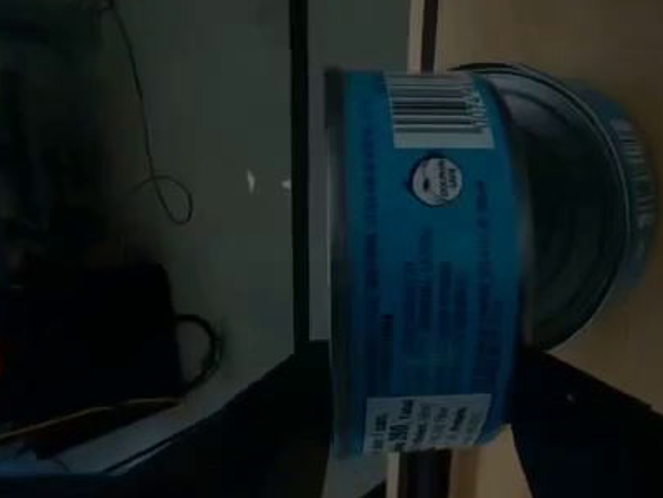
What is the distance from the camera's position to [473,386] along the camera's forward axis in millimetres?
96

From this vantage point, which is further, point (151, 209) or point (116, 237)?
point (116, 237)

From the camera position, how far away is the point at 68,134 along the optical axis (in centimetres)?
259.9

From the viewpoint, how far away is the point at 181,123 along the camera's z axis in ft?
6.444

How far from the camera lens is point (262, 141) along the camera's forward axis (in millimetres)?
1663

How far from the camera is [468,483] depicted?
263 mm

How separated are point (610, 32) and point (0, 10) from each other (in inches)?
110.34

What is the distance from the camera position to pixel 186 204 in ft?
6.625

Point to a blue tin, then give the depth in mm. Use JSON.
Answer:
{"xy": [422, 258], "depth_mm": 91}

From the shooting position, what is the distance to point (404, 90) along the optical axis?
0.103m

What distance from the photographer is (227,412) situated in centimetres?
7.2

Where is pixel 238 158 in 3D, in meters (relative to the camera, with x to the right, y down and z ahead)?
(-0.289, -0.287, 1.755)

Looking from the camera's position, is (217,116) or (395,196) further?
(217,116)

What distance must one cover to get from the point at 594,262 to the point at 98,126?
8.345ft

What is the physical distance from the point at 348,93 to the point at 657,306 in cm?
11.4

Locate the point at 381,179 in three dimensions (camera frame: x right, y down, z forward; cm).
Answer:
(0.9, -1.2, 9.4)

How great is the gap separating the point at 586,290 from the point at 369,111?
3.01 inches

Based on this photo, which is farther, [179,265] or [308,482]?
[179,265]
